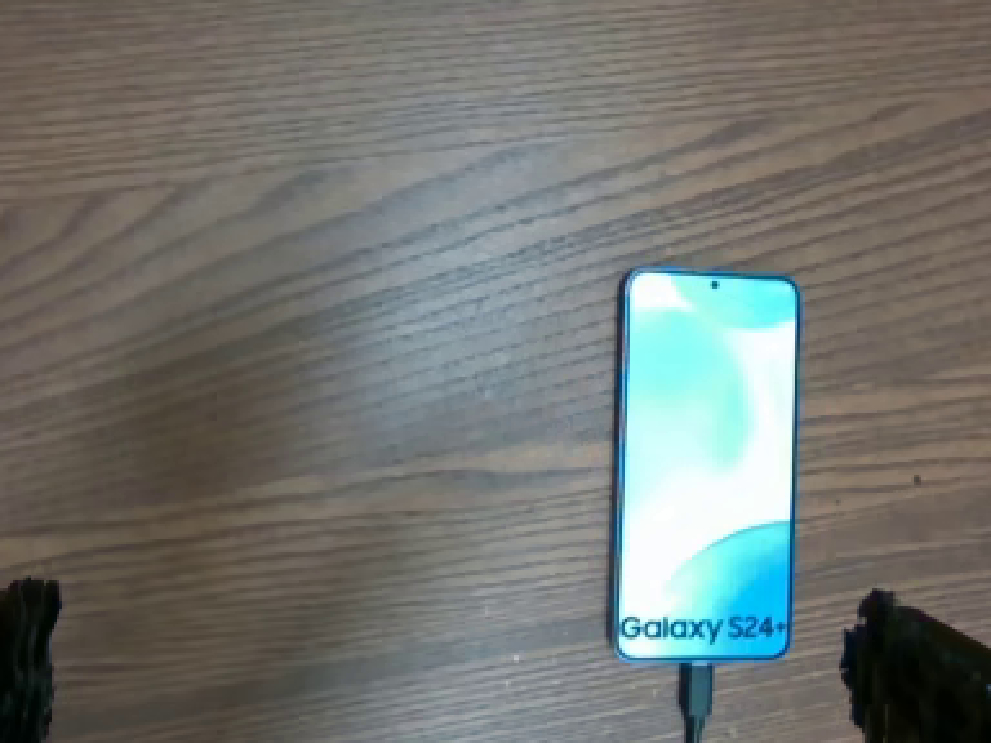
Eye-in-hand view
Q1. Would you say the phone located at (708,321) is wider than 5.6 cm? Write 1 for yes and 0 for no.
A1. 1

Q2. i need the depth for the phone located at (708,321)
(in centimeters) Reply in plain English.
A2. The phone located at (708,321) sits 34.0 cm from the camera.

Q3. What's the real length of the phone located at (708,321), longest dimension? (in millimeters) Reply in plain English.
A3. The longest measurement of the phone located at (708,321) is around 156 mm.

